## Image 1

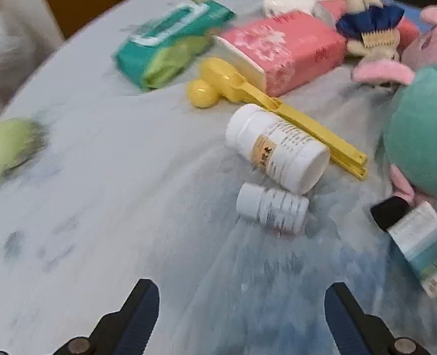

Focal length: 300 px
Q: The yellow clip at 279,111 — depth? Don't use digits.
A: twenty-three centimetres
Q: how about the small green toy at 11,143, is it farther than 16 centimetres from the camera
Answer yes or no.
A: yes
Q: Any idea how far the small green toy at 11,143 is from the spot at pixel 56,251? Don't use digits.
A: fifteen centimetres
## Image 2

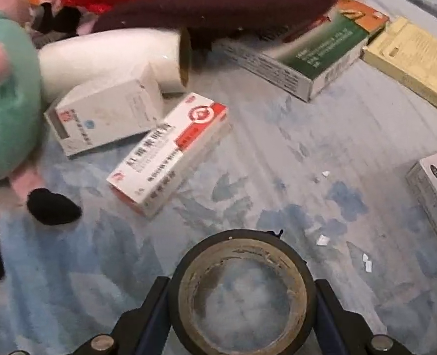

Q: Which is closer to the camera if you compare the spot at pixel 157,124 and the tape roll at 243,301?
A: the tape roll at 243,301
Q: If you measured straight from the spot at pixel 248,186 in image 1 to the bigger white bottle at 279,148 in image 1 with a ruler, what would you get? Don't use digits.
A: four centimetres
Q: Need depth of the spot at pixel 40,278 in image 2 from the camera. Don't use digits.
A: thirteen centimetres
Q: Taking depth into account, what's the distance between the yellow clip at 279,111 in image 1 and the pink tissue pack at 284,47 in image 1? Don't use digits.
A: eight centimetres
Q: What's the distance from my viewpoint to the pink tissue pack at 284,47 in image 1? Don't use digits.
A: twenty-seven centimetres
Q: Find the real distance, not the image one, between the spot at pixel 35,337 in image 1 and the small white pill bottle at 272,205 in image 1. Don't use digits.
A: twenty-three centimetres
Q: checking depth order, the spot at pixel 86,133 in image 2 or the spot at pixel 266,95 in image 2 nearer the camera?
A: the spot at pixel 86,133 in image 2
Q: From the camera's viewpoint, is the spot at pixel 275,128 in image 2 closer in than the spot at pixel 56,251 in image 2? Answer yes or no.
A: no
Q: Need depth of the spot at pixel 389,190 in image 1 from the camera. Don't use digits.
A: twenty-two centimetres
